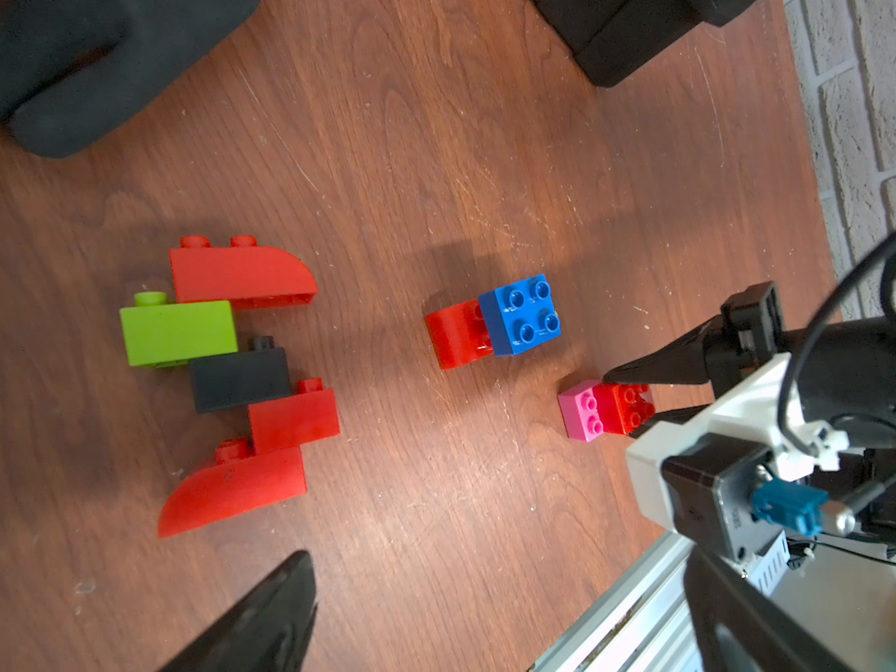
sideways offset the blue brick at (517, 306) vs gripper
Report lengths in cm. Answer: 0.7 centimeters to the right, roughly.
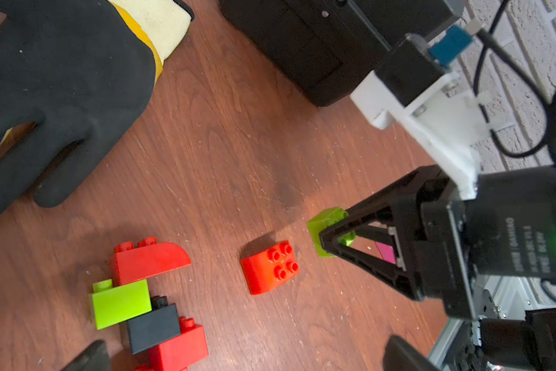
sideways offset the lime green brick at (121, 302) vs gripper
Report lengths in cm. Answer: 7.8 centimeters to the left, roughly.
